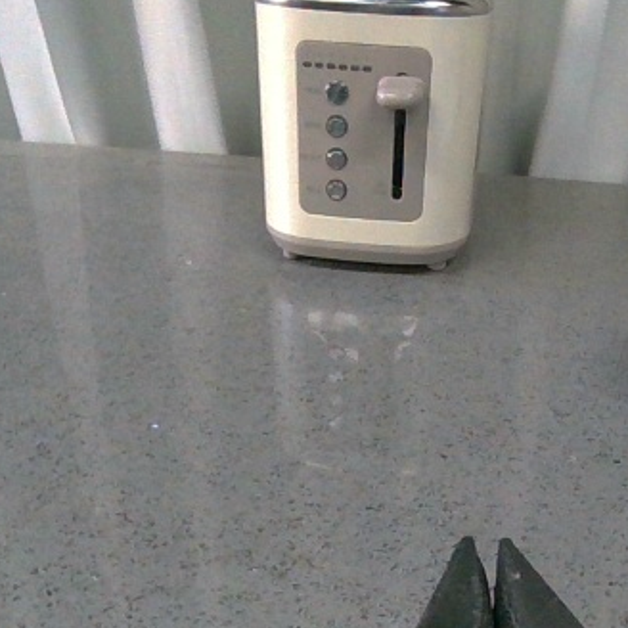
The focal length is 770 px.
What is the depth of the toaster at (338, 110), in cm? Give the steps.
True size ≈ 14.1 cm
Edges: (260, 105), (478, 121)
Size in pixels = √((478 − 260)² + (121 − 105)²) = 219 px
Depth = focal length × true size / size in pixels = 770 × 14.1 / 219 = 49.6 cm
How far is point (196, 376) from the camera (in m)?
0.422
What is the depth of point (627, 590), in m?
0.298
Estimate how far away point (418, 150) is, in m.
0.487
